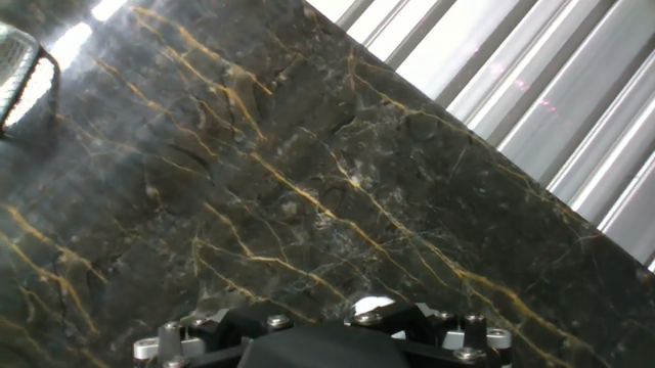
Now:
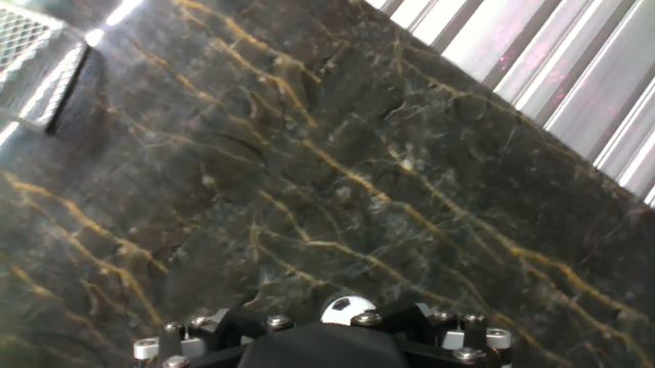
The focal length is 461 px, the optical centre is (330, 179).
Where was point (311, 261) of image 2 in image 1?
[252, 276]
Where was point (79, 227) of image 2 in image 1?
[21, 233]
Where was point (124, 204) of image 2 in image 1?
[66, 212]
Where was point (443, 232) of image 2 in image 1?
[388, 252]
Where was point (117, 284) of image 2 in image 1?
[56, 292]
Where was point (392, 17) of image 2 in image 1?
[348, 32]
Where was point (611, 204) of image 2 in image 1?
[561, 229]
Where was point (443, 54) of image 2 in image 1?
[397, 71]
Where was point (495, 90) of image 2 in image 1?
[448, 109]
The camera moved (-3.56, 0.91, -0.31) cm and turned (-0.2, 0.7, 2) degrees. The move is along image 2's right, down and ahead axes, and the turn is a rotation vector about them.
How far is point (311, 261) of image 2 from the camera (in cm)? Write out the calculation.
Match in image 1: (252, 276)
Lens distortion: small
Without the rotation = (252, 276) rotated by (0.2, -0.7, -2) degrees = (250, 277)
Shift in x = 250 − 311 = -61 px
Pixels from centre = 250 − 330 = -80 px
Depth = (focal length × move right − pixels from centre × move ahead) / shift = (461 × (-3.56) − (-80) × (-0.31)) / (-61) = (-1641.16 − 24.8) / (-61) = -1665.96 / (-61) = 27.3 cm
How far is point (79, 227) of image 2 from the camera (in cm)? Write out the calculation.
Match in image 1: (21, 233)
Lens distortion: small
Without the rotation = (21, 233) rotated by (0.2, -0.7, -2) degrees = (15, 243)
Shift in x = 15 − 79 = -64 px
Pixels from centre = 15 − 330 = -315 px
Depth = (focal length × move right − pixels from centre × move ahead) / shift = (461 × (-3.56) − (-315) × (-0.31)) / (-64) = (-1641.16 − 97.65) / (-64) = -1738.81 / (-64) = 27.2 cm
